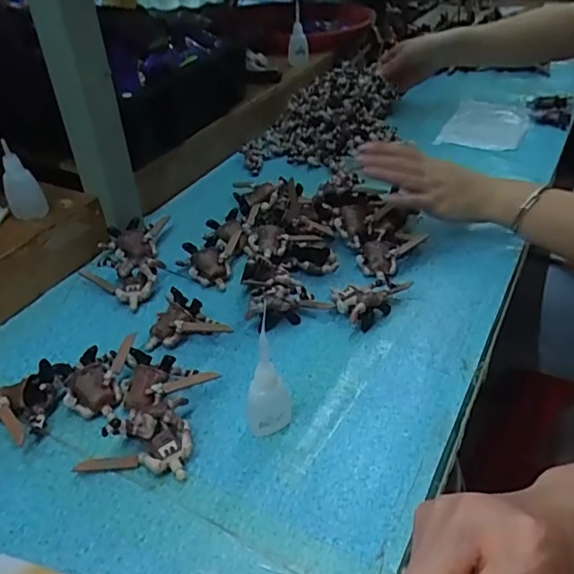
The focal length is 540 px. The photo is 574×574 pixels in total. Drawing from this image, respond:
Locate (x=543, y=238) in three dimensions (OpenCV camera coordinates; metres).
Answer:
(0.263, -0.050, 0.556)

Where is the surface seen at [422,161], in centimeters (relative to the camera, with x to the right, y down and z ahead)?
(14.3, -13.1, 57.0)

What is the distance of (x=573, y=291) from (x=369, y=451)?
49.8 cm

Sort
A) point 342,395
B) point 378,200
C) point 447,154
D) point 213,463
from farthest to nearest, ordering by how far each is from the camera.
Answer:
point 447,154, point 378,200, point 342,395, point 213,463

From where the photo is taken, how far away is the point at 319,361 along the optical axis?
472 mm

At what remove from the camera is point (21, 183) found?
0.532 m

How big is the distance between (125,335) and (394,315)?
0.251 m

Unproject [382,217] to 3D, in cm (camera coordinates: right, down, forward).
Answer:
(10.7, -7.8, 60.7)

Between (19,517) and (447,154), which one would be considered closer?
(19,517)

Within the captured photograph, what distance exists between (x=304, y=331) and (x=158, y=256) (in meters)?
0.190

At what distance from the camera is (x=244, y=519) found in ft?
1.194

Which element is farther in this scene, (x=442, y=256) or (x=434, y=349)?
(x=442, y=256)

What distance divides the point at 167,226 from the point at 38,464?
0.999 feet

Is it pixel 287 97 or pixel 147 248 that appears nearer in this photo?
pixel 147 248

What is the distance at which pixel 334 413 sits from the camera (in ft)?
1.405

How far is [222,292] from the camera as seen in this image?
1.791 feet

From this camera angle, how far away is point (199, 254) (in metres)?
0.560

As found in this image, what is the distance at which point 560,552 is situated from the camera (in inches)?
8.57

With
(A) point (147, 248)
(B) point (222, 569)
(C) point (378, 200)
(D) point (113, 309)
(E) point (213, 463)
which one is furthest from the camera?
(C) point (378, 200)

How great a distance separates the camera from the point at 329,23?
1086 mm

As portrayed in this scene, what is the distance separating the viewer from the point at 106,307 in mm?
529

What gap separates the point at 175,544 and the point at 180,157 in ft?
1.520

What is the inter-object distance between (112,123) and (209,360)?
0.865 feet
